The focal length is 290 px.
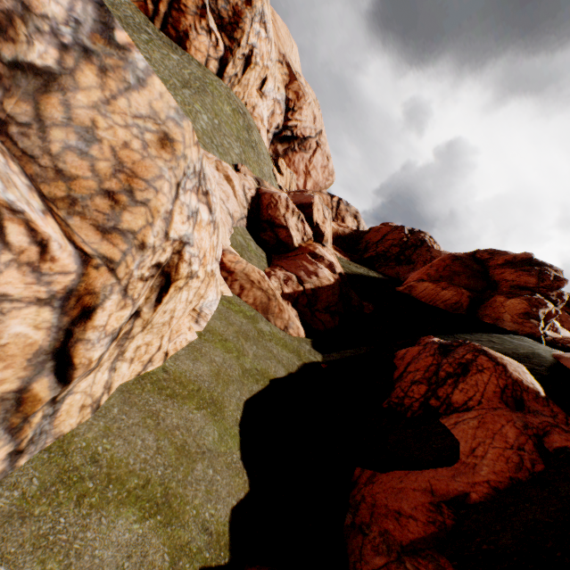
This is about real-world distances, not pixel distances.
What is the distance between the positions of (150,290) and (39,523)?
460 centimetres

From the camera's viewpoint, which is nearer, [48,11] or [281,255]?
[48,11]

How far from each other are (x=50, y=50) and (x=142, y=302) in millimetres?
4786

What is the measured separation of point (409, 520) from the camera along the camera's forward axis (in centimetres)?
812

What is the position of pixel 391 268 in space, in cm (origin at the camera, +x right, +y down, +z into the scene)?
(1642, -266, 4427)

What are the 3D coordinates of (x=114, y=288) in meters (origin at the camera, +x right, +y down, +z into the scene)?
(-3.20, 0.06, 5.36)

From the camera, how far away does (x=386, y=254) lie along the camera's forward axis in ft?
148

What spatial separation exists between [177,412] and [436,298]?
2457 centimetres

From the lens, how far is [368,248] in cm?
4847

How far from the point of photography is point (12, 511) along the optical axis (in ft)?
16.2

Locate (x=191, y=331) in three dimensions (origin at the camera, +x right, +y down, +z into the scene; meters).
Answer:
(-3.48, 1.71, 10.58)

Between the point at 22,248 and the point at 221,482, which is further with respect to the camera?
the point at 221,482

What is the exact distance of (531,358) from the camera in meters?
14.0

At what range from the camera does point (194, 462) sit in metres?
7.61

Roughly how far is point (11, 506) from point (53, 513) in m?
0.67

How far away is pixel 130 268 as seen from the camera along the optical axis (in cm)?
558

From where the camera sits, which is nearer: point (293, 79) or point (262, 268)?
point (262, 268)

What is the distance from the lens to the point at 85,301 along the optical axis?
4998 mm

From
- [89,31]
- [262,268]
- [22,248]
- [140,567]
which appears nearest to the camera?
[22,248]

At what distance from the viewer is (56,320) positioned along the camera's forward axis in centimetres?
477

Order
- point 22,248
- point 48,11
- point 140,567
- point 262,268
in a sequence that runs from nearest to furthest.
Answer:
point 22,248, point 48,11, point 140,567, point 262,268

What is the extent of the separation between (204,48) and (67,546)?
47.8 metres

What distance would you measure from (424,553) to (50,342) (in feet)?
33.2
